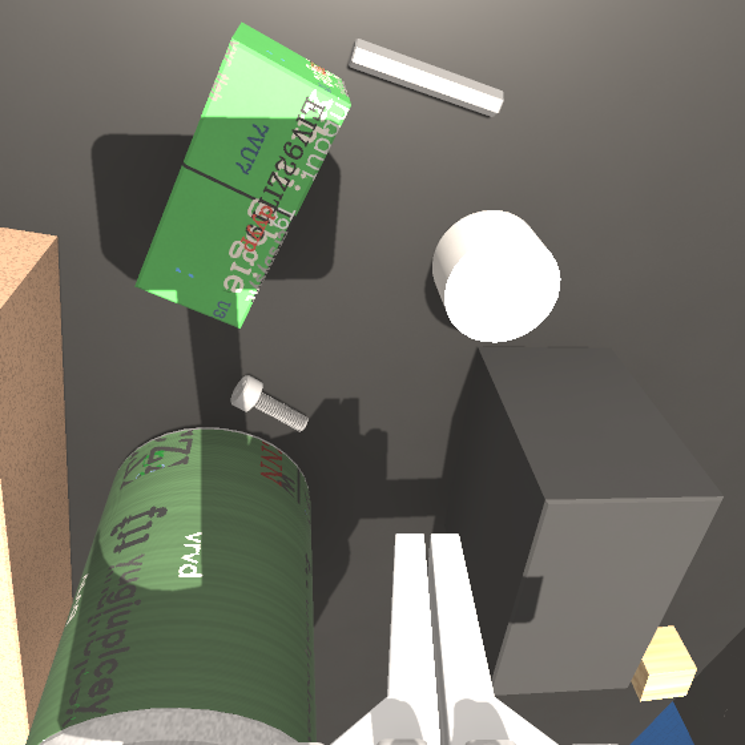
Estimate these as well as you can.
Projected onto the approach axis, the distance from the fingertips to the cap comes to 86 millimeters.
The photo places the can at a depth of 170 millimeters.
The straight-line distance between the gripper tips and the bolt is 108 millimeters.
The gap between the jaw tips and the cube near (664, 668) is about 250 millimeters.
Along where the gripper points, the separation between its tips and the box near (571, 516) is 33 millimeters.
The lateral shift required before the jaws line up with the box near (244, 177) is 41 millimeters left.
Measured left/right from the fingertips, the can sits 57 millimeters left.
